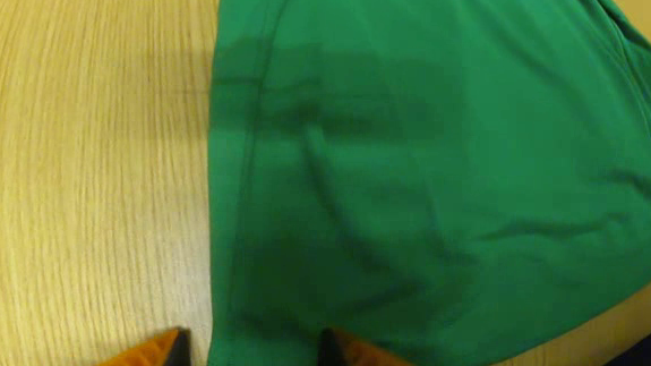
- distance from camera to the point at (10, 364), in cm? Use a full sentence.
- The point at (10, 364) lies at roughly 10.7 cm from the camera.
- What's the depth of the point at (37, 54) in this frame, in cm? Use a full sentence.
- The z-distance from the camera to the point at (37, 54) is 13.8 cm.
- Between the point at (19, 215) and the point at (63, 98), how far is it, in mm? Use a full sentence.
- A straight line from the point at (63, 98) to the point at (19, 215) would be 70 mm long.
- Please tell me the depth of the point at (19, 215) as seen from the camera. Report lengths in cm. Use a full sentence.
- The distance from the camera to the point at (19, 215) is 12.4 cm.
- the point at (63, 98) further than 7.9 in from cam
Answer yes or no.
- No.
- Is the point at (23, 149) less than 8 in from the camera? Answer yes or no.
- Yes.
